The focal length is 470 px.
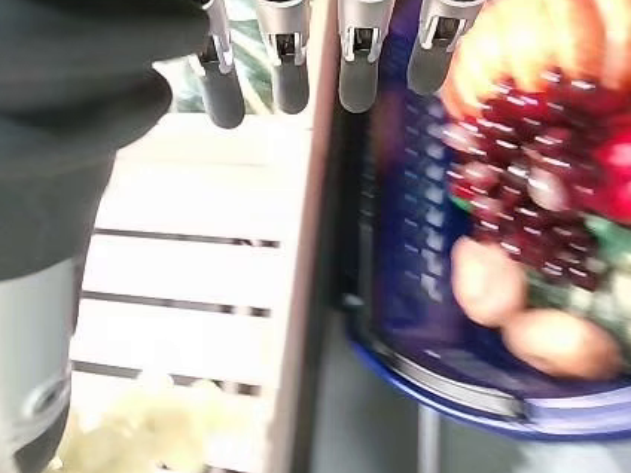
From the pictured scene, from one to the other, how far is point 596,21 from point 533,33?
0.05 metres

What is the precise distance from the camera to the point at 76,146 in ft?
0.16

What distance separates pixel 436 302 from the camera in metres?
0.48

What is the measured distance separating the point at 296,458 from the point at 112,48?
345mm

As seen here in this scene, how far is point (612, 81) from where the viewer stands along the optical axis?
0.42 m

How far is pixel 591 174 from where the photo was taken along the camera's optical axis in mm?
404

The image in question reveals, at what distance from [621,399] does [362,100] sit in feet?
0.77

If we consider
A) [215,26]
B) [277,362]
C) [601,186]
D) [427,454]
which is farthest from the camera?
[427,454]

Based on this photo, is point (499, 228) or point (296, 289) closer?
point (296, 289)

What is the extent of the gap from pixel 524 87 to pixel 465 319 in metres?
0.23

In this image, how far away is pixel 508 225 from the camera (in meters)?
0.43

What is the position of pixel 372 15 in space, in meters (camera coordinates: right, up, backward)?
(0.016, 0.062, -0.131)

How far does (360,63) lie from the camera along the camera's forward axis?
15.7cm

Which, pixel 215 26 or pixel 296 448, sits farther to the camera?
pixel 296 448

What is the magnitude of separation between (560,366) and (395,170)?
240mm

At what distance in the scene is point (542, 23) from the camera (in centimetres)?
41.8

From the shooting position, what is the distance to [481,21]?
465mm

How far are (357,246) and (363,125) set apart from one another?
121 millimetres

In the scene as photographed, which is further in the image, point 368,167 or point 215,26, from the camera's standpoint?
point 368,167

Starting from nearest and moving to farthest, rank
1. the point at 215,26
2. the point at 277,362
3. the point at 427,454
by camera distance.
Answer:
1. the point at 215,26
2. the point at 277,362
3. the point at 427,454

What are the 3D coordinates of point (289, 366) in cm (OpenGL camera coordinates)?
(-1.9, -9.3, -34.2)

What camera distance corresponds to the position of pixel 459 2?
118mm

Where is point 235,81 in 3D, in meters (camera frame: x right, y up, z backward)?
(-0.026, 0.050, -0.153)
